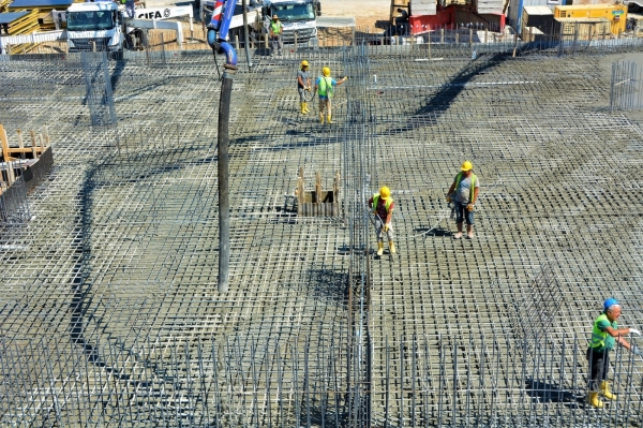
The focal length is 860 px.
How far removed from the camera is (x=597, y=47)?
22.5 meters

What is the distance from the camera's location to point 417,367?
977 cm

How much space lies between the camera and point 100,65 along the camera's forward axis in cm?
2009

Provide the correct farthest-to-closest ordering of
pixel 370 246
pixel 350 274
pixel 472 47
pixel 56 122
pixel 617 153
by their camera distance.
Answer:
pixel 472 47 → pixel 56 122 → pixel 617 153 → pixel 370 246 → pixel 350 274

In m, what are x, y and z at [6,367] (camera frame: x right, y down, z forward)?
(-3.50, 1.70, 9.62)

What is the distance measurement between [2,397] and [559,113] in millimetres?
13127

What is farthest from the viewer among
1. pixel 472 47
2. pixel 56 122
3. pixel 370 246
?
pixel 472 47

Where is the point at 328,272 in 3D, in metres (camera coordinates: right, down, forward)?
(0.10, 0.83, 12.17)

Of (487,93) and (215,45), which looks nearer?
(215,45)

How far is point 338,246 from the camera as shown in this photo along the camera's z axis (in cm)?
1296

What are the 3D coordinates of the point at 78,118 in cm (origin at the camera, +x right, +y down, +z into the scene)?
(-538, -212, 1917)

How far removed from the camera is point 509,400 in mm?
9141

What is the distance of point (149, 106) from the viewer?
19828mm

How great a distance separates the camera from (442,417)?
29.2ft

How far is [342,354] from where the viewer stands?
33.0ft

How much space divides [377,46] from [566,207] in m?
10.4

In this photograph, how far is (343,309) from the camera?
11125 mm

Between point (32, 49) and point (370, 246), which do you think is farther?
point (32, 49)

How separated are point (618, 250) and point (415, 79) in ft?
30.7

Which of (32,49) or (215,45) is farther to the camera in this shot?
(32,49)

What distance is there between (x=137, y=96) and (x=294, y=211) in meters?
8.03

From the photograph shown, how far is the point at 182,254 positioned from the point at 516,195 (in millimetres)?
5685

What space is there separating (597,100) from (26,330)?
13.2 m
